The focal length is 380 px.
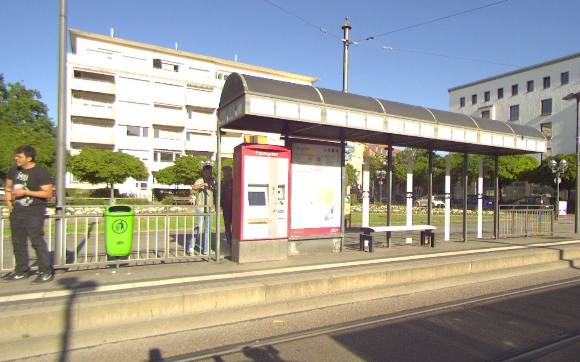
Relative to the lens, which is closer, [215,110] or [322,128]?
[215,110]

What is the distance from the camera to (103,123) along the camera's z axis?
4582 centimetres

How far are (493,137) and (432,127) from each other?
1.93m

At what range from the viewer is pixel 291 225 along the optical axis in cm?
721

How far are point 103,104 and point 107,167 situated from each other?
18.2 meters

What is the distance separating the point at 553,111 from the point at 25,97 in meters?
80.6

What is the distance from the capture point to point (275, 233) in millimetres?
6551

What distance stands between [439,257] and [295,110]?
349 cm

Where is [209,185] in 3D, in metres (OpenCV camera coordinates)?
(-1.61, 0.08, 7.75)

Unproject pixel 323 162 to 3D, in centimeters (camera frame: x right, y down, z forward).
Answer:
(68, -36, 756)

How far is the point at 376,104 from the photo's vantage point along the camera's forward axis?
6.67 metres

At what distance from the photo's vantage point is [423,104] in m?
7.57

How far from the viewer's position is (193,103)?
5025 cm

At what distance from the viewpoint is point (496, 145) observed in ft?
28.5

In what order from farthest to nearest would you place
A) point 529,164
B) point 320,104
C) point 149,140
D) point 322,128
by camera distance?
point 149,140
point 529,164
point 322,128
point 320,104

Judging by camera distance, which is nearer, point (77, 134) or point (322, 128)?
point (322, 128)

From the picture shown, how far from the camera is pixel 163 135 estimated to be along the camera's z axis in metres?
55.6

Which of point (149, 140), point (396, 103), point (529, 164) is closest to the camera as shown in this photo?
point (396, 103)

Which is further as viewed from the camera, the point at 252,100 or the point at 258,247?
the point at 258,247

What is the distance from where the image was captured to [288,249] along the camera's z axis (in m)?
7.28

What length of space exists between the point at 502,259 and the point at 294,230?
408cm

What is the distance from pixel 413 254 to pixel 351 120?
2.69 metres

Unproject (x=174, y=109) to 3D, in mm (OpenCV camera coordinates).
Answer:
(-14681, -8831, 49934)
